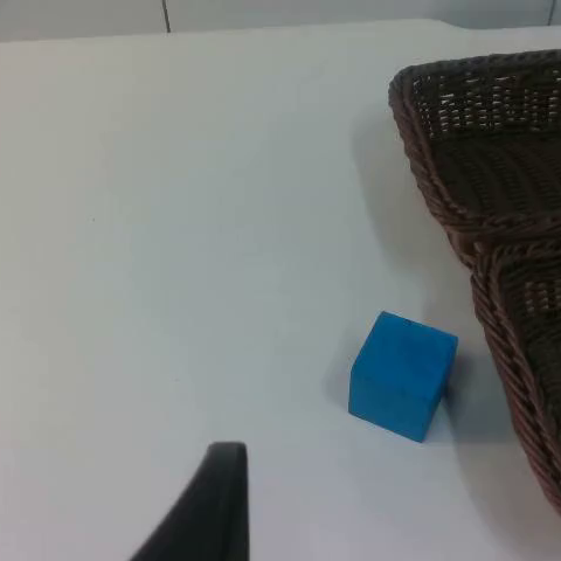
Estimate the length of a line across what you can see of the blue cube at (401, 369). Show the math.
Actual size ≈ 6.7 cm
Endpoints: (378, 425), (421, 324)
Size in pixels = √((421 − 378)² + (425 − 324)²) = 110 px
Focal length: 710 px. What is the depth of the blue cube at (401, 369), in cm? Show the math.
Distance from the camera = focal length × actual size / size in pixels = 710 × 6.7 / 110 = 43.2 cm
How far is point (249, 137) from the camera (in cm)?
63.4
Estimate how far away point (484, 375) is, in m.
0.462
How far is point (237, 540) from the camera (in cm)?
11.6
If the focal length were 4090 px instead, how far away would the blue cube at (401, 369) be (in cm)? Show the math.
Distance from the camera = focal length × actual size / size in pixels = 4090 × 6.7 / 110 = 249.1 cm
